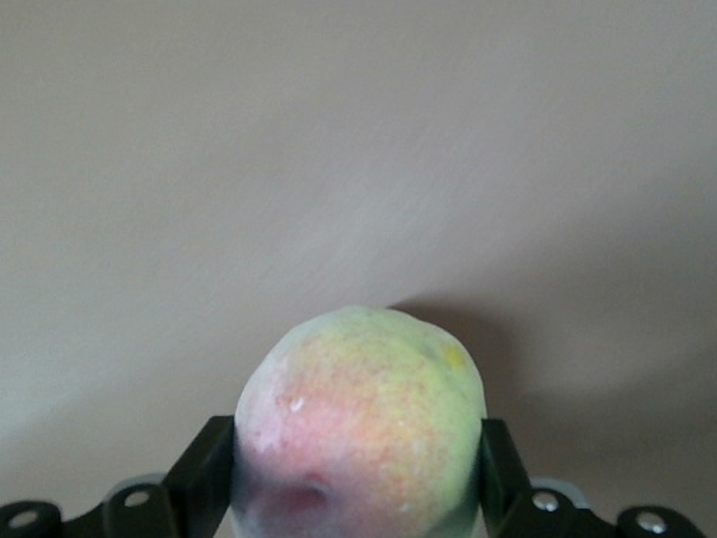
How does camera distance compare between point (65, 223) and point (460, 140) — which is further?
point (65, 223)

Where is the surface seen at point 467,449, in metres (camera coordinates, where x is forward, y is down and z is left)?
(0.136, 0.045, -0.027)

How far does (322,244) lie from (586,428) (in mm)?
118

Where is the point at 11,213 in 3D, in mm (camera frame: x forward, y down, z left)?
(262, -26, 161)

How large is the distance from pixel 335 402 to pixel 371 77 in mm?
129

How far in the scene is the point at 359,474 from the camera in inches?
5.06

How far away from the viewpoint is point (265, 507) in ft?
0.45

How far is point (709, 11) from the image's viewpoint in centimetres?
16.9

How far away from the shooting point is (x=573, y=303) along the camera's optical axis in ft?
0.61

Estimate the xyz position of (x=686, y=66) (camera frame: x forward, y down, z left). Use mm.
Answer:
(172, -68, -111)

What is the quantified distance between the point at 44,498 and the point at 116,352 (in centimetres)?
7.9

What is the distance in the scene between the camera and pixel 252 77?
22.1 cm

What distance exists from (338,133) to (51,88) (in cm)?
14.2

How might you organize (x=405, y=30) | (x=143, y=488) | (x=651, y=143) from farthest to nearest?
(x=405, y=30) > (x=651, y=143) > (x=143, y=488)

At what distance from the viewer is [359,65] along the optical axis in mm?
207

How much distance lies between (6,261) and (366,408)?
0.21 m

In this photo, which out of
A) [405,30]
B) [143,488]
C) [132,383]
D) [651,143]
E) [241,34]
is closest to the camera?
[143,488]

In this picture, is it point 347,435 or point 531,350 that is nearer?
point 347,435

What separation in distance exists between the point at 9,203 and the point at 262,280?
0.14m

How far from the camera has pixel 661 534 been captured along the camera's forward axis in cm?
9.7

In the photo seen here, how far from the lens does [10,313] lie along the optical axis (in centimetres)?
26.4

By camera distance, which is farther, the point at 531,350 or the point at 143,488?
the point at 531,350

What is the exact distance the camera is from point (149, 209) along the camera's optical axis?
9.40 inches
